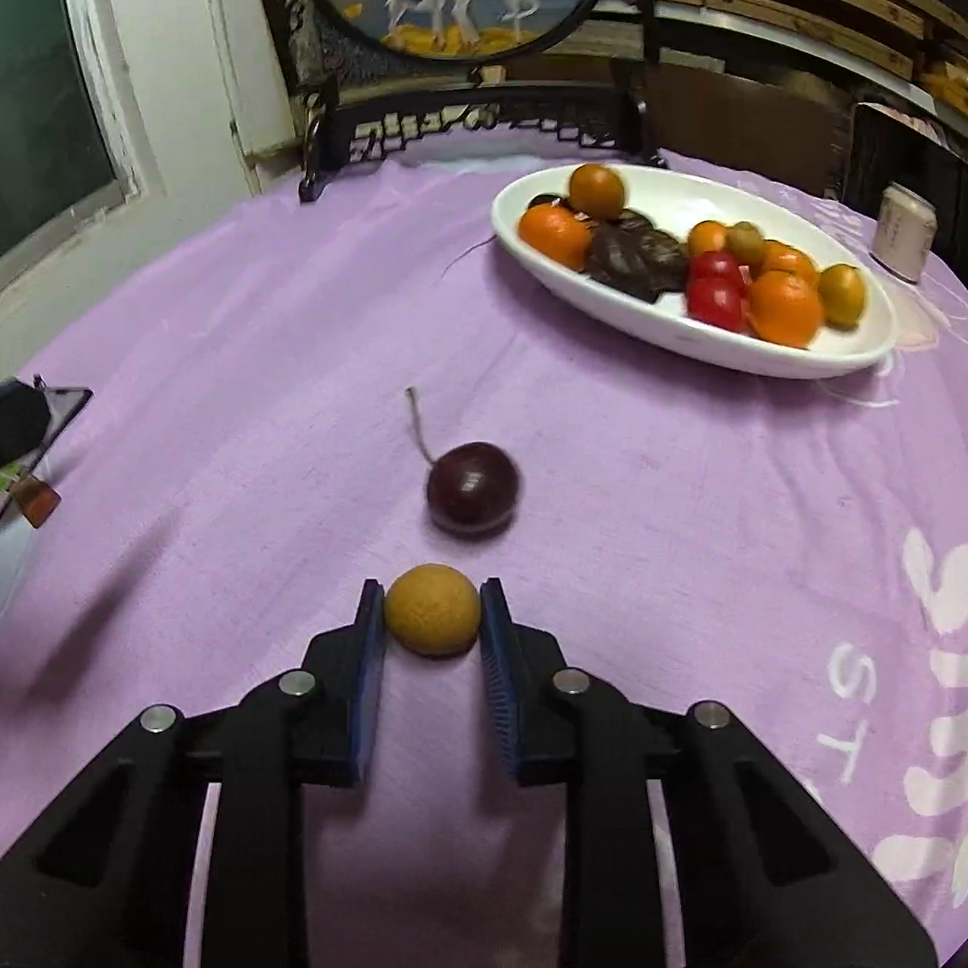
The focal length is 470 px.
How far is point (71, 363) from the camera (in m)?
0.276
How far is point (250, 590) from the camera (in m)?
0.143
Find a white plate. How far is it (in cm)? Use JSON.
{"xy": [676, 200], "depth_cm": 28.6}
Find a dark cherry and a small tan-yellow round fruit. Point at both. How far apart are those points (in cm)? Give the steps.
Dark cherry: at (472, 488), depth ~ 13.2 cm
Small tan-yellow round fruit: at (431, 609), depth ~ 11.3 cm
Gap in the image plane ~ 3.2 cm
Depth gap = 13.2 - 11.3 = 1.9 cm
Total distance = sqrt(gap in the image plane**2 + depth gap**2) = sqrt(3.2**2 + 1.9**2) = 3.7 cm
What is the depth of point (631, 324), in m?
0.173
